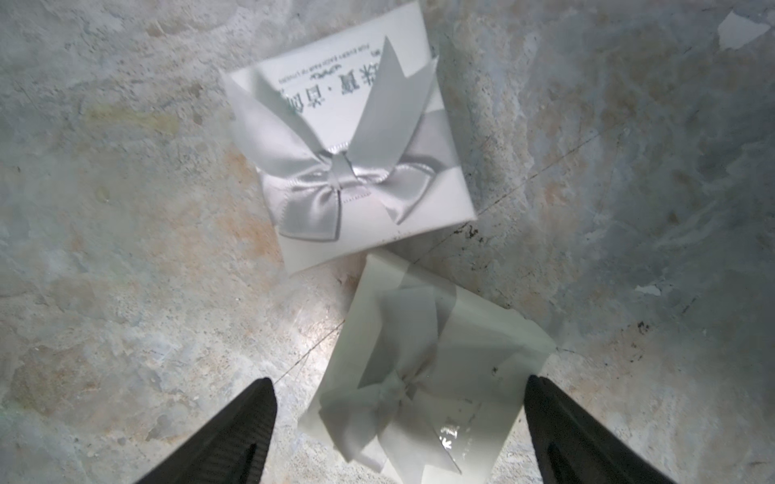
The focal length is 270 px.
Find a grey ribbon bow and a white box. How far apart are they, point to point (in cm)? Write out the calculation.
Grey ribbon bow: pixel (399, 148), depth ≈ 9.3 cm
White box: pixel (302, 73), depth ≈ 9.7 cm
Offset in the image plane ≈ 4.4 cm
Depth offset = 9.7 - 9.3 = 0.4 cm
Distance = sqrt(offset in the image plane^2 + depth offset^2) = sqrt(4.4^2 + 0.4^2) = 4.4 cm
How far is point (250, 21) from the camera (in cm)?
13.4
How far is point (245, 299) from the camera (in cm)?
14.3
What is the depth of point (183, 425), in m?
0.150
